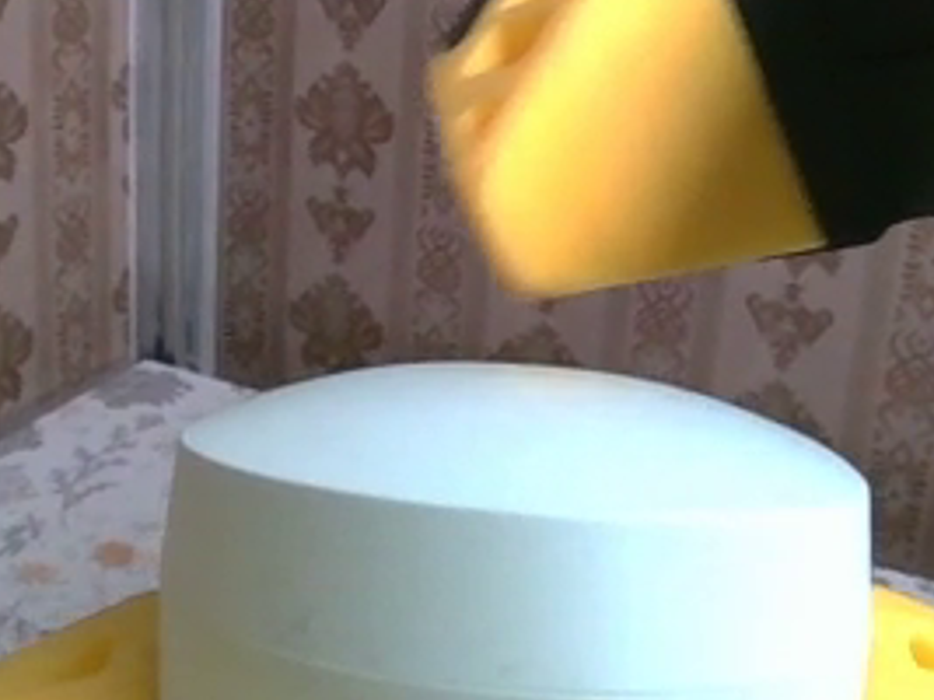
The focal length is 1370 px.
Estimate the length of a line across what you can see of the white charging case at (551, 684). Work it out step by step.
True size ≈ 3.5 cm
Edge pixels: (162, 684), (862, 684)
Apparent size = 862 − 162 = 700 px
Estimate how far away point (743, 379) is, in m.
0.76
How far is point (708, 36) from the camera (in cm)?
17.1
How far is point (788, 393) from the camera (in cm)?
75.1
